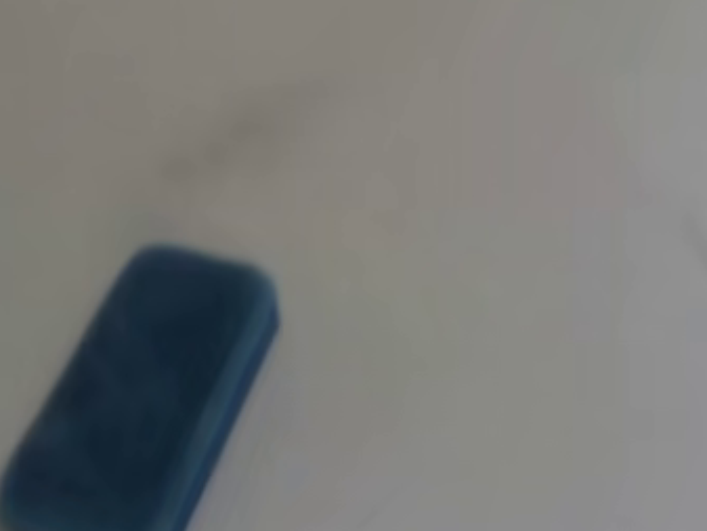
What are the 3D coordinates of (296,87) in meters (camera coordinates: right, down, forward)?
(-0.021, -0.066, 0.481)

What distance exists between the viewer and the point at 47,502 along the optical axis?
0.38 metres

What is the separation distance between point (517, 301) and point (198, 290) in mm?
104

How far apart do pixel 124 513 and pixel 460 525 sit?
0.325 feet

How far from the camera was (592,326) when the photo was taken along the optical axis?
41.6cm

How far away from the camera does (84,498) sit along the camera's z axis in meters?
0.38

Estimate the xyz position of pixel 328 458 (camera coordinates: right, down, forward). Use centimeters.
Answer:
(-0.8, 5.9, 39.3)

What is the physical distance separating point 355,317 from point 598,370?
0.08 metres

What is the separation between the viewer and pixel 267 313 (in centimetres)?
41.4

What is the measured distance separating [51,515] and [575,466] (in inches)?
6.17

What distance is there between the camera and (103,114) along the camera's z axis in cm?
47.8

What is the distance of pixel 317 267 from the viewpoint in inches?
17.08

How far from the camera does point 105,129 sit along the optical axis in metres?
0.47

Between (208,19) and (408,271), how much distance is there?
0.14m

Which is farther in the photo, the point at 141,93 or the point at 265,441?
the point at 141,93

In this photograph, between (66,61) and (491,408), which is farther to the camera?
(66,61)

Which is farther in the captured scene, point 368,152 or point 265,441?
point 368,152

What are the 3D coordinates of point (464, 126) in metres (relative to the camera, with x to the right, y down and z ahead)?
(0.040, -0.049, 0.466)

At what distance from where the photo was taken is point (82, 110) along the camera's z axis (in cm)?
48.0

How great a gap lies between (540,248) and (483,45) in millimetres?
95

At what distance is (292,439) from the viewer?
0.40 metres
